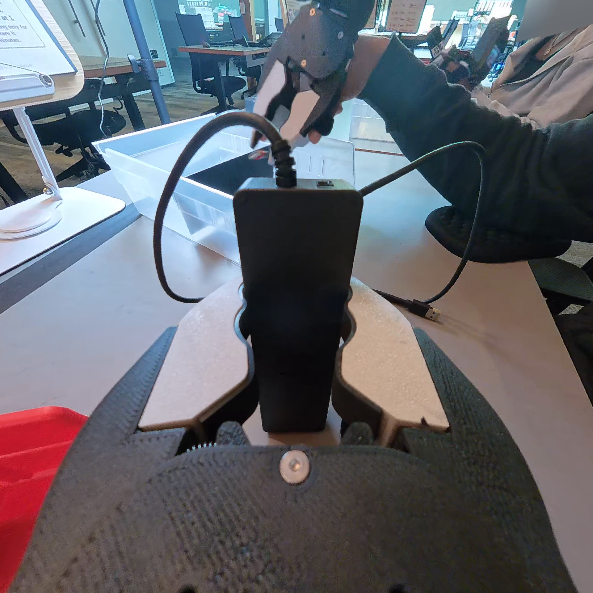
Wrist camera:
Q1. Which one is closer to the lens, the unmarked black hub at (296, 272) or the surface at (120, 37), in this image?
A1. the unmarked black hub at (296, 272)

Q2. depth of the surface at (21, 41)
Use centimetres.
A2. 29.5 cm

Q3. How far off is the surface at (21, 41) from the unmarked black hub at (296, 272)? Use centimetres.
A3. 47.9 cm

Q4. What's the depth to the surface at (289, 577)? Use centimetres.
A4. 3.8 cm

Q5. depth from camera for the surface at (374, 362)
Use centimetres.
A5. 7.8 cm

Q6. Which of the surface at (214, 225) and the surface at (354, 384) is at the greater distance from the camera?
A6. the surface at (214, 225)

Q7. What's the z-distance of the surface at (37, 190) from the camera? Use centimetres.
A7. 200.2 cm

